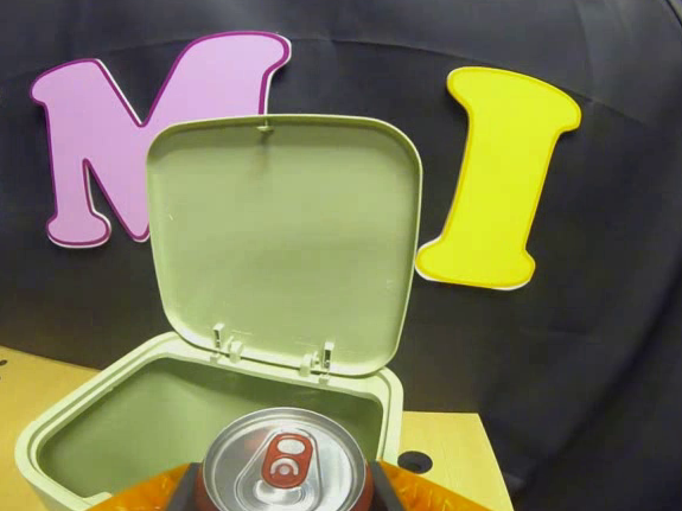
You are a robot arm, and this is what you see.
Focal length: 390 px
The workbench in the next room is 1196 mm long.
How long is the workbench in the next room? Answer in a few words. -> 1196 mm
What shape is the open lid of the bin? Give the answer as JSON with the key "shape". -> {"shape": "square with rounded corners"}
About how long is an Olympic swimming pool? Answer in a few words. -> 50 metres
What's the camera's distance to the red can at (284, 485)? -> 9.8 cm
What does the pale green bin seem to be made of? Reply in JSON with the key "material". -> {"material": "plastic"}
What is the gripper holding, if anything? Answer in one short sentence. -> The gripper is holding a drink can with a red pull tab.
